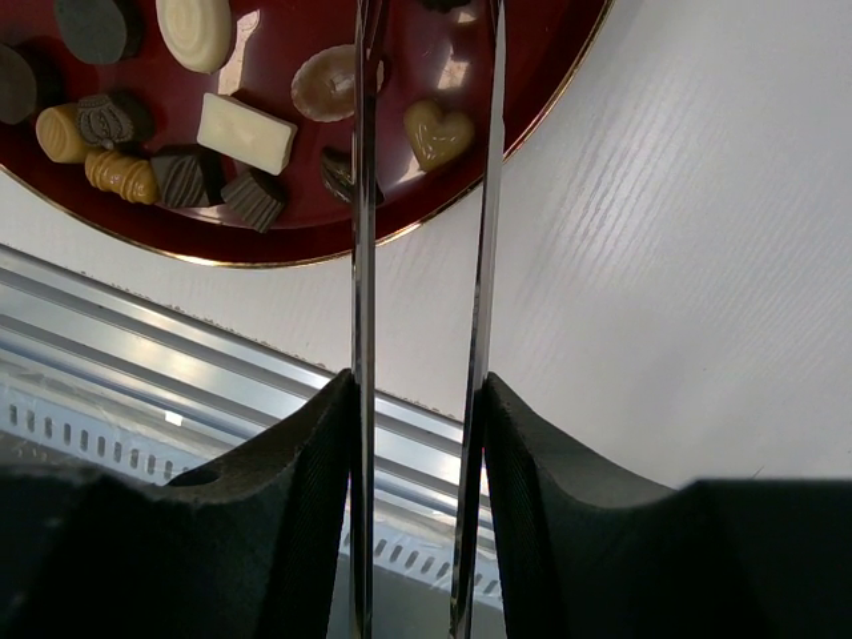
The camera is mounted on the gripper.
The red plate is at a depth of 203 mm.
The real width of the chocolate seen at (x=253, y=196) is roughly 23 mm.
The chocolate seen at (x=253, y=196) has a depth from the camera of 220 mm.
